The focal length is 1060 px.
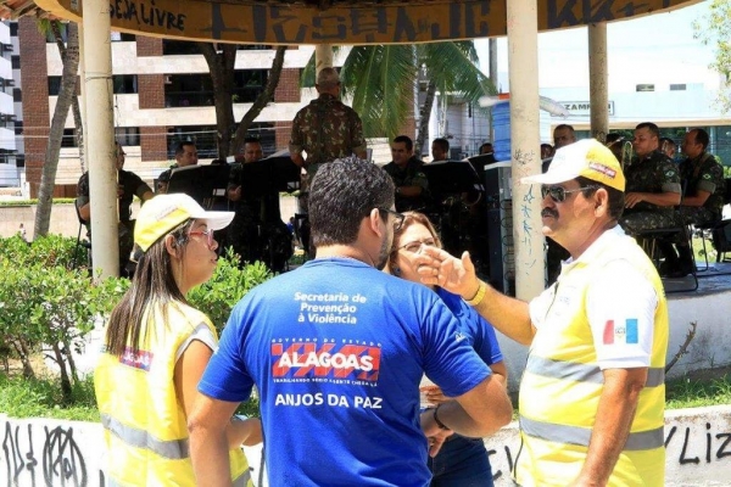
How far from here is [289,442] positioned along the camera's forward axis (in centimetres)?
265

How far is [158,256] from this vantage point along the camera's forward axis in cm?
337

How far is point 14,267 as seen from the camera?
285 inches

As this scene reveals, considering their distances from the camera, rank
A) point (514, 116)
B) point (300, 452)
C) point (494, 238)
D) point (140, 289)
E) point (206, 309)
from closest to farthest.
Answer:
point (300, 452)
point (140, 289)
point (206, 309)
point (514, 116)
point (494, 238)

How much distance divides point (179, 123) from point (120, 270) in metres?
43.9

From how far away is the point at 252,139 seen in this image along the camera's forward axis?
448 inches

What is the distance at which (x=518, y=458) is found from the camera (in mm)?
3504

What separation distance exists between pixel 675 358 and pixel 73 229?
34.1 meters

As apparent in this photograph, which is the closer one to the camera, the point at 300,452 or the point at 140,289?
the point at 300,452

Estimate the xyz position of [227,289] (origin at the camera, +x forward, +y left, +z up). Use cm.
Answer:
(635, 83, -27)

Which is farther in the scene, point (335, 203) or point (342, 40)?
point (342, 40)

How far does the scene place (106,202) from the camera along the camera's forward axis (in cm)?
790

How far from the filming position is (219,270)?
6.66 meters

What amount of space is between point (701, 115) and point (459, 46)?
23738 mm

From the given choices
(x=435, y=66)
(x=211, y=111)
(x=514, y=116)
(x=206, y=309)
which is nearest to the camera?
(x=206, y=309)

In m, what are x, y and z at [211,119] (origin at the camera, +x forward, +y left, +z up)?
(51.28, 7.45, 5.98)

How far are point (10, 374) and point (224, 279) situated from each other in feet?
5.85

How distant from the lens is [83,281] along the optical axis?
6.45m

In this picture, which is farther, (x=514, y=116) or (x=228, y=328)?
(x=514, y=116)

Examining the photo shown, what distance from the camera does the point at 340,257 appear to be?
106 inches

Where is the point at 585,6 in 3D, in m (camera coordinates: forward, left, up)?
(11.09, -2.30, 2.48)

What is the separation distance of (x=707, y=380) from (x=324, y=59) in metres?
6.71

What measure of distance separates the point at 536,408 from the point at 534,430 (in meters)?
0.08
